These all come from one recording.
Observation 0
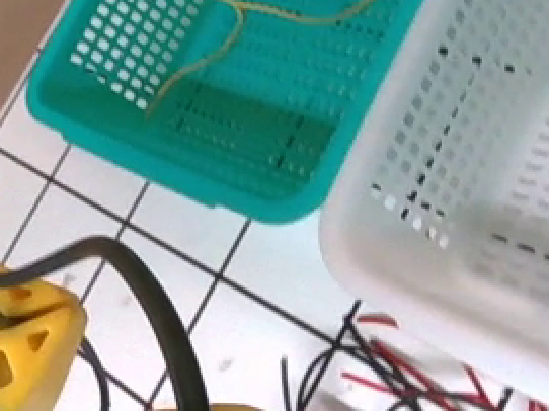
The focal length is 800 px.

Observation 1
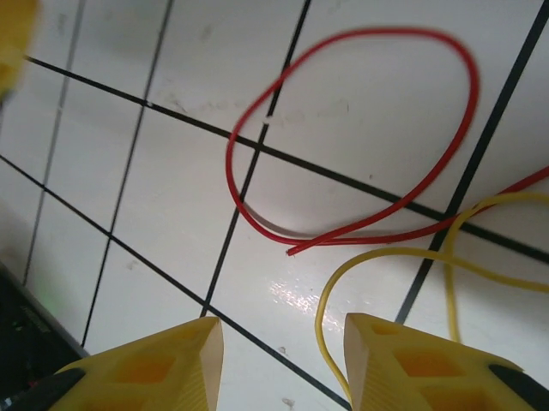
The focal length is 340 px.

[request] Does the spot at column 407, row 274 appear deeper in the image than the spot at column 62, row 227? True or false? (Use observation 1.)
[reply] false
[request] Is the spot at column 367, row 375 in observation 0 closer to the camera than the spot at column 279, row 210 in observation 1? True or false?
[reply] false
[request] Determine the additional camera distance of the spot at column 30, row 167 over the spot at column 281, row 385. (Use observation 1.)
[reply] ~12.7 centimetres
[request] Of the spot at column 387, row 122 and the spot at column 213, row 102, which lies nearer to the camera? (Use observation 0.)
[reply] the spot at column 387, row 122
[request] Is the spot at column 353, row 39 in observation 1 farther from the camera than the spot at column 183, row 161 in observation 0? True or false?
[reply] false
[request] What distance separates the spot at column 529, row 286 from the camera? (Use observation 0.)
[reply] ~45.7 centimetres
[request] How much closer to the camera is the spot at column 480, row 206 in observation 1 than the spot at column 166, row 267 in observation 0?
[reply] 44.8 centimetres
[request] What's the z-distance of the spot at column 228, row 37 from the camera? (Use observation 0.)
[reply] ~61.8 centimetres
